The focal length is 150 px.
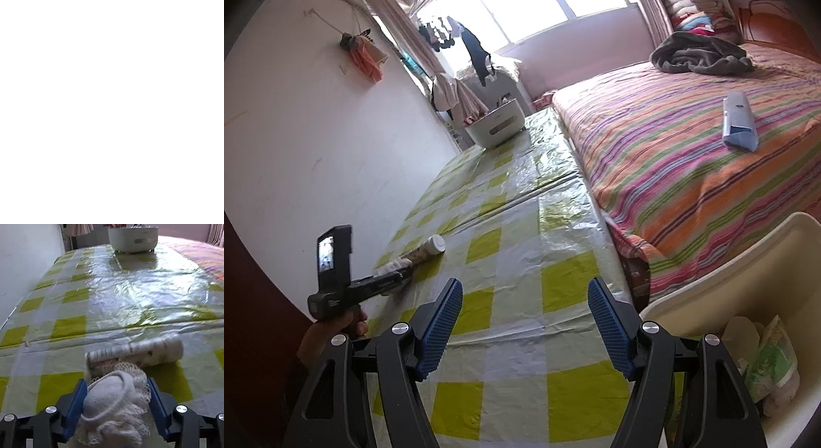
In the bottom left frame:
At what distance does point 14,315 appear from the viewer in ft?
0.928

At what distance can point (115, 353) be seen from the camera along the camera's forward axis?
0.460 ft

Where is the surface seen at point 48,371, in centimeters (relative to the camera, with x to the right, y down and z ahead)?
(-7.9, 4.4, 16.7)

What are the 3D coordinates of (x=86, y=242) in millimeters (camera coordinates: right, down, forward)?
(-336, -1209, 1598)

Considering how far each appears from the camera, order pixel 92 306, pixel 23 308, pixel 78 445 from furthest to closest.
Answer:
pixel 23 308 → pixel 92 306 → pixel 78 445

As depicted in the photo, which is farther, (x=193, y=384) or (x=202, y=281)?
(x=202, y=281)

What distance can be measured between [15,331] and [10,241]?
56.4 centimetres

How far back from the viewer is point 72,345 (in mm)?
197

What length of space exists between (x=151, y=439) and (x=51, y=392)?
0.376 feet

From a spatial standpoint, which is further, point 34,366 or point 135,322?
point 135,322

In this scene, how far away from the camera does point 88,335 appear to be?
0.680ft

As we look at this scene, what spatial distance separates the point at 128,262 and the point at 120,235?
0.152 meters

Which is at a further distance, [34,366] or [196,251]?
[196,251]

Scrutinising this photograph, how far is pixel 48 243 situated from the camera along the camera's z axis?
2.812 feet

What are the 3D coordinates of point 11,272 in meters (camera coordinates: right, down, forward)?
(-0.452, -0.292, 0.503)

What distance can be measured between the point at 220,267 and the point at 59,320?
613 mm

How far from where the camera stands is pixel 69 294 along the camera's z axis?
311mm

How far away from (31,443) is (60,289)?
33.1cm

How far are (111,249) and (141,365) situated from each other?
65.3cm

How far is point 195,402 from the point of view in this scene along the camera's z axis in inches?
4.78

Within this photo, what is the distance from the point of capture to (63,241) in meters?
1.186

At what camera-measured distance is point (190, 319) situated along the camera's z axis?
21.4 cm

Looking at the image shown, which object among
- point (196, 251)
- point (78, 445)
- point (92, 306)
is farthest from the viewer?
point (196, 251)
